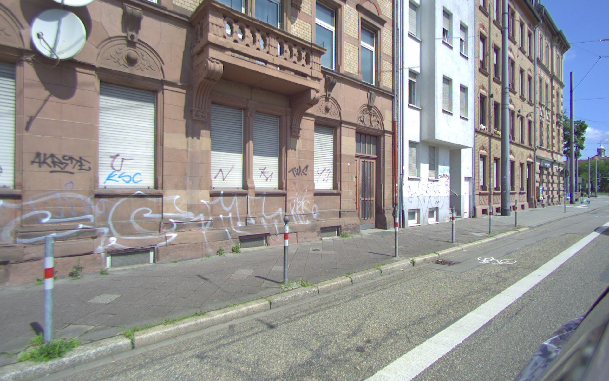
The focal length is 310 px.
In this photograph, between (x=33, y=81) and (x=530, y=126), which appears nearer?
(x=33, y=81)

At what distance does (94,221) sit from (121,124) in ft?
5.93

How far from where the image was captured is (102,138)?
19.2 ft

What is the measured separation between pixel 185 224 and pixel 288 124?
368 cm

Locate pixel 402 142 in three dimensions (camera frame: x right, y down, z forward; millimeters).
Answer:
(3901, -1643, 11988)

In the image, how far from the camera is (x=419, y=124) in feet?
42.4

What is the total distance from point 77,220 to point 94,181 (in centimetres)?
70

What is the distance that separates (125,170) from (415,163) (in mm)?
10614

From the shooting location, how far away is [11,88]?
16.5 feet

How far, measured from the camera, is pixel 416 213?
13022 mm

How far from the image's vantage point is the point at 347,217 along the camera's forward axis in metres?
9.86

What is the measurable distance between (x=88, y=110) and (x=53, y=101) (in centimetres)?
49

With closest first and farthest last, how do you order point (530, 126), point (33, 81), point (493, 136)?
point (33, 81) < point (493, 136) < point (530, 126)

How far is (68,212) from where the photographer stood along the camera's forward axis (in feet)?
17.3

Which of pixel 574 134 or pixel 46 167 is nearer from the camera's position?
pixel 46 167

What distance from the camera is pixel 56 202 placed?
5.18 metres

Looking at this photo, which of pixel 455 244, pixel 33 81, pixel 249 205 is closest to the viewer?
pixel 33 81

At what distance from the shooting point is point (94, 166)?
5562 millimetres

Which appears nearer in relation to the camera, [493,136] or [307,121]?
[307,121]

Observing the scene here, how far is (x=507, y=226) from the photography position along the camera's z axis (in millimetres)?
12548

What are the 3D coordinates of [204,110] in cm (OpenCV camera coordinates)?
(-205, -158, 675)

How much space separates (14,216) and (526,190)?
88.6 feet

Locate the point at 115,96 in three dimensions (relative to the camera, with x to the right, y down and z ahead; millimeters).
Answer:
(-3511, -1645, 5993)
